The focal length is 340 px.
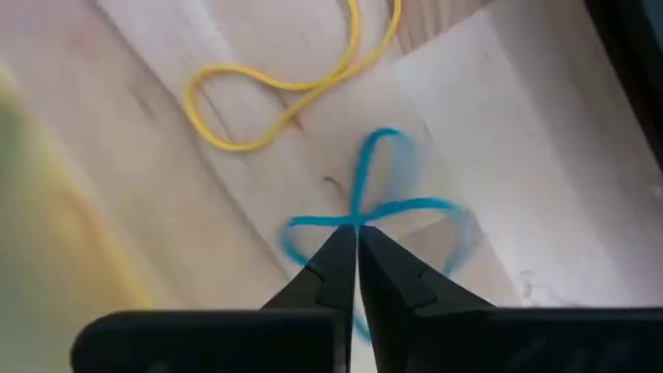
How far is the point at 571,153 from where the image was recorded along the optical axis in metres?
0.105

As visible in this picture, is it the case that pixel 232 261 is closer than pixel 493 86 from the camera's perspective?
No

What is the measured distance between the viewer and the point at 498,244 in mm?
118

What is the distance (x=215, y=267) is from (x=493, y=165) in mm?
117

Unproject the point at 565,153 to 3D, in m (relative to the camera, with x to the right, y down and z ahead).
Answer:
(0.074, -0.010, 0.105)

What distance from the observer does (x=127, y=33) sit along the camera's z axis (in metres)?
0.126

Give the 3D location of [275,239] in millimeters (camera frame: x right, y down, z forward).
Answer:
(-22, 22, 136)

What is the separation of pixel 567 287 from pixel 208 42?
153 millimetres

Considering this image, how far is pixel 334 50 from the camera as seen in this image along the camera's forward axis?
0.112 m

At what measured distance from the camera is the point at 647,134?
0.324 ft

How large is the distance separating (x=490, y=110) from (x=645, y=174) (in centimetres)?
5.0

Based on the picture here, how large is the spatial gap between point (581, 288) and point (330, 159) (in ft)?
0.322

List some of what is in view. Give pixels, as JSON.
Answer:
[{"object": "yellow rubber band", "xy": [280, 88]}, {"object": "blue rubber band", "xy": [388, 207]}]

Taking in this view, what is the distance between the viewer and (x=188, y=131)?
131mm

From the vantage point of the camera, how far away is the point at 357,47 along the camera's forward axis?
0.110 m

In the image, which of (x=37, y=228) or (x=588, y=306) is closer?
(x=588, y=306)

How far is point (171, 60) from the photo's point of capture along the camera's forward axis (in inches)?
4.91

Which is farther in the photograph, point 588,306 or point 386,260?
point 588,306
